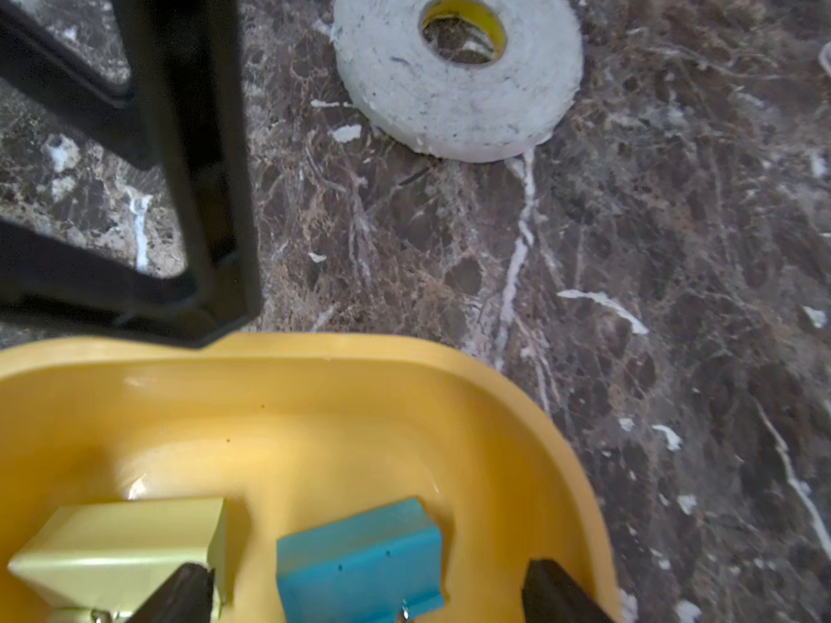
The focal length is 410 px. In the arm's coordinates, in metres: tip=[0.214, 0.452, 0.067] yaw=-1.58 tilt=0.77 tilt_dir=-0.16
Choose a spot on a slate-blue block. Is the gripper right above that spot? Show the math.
Slate-blue block: at (356, 567)
Where the gripper would land: (349, 563)
Gap right in the image ≈ 0.002 m
Gap up in the image ≈ -0.002 m
Image right, in the arm's axes = (cos(yaw), sin(yaw)) = (cos(-1.58), sin(-1.58)) = (-0.009, -1.000)
Image up, in the arm's axes = (-sin(yaw), cos(yaw)) = (1.000, -0.009)
Move = gap right × image right + gap up × image up = 0.002 × (-0.009, -1.000) + (-0.002) × (1.000, -0.009) = (-0.002, -0.002) m
Target = tip + move = (0.214, 0.452) + (-0.002, -0.002) = (0.212, 0.450) m
Length of the move = √((-0.002)² + (-0.002)²) = 0.003 m
Lined up (within 0.02 m)? 0.003 < 0.02, so yes
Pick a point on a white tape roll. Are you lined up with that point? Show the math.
White tape roll: at (474, 114)
Where the gripper would land: (349, 563)
Gap right in the image ≈ 0.054 m
Gap up in the image ≈ 0.170 m
Image right, in the arm's axes = (cos(yaw), sin(yaw)) = (cos(-1.58), sin(-1.58)) = (-0.009, -1.000)
Image up, in the arm's axes = (-sin(yaw), cos(yaw)) = (1.000, -0.009)
Move = gap right × image right + gap up × image up = 0.054 × (-0.009, -1.000) + 0.170 × (1.000, -0.009) = (0.170, -0.056) m
Target = tip + move = (0.214, 0.452) + (0.170, -0.056) = (0.384, 0.396) m
Length of the move = √(0.170² + (-0.056)²) = 0.179 m
Lined up (within 0.02 m)? 0.179 ≥ 0.02, so no
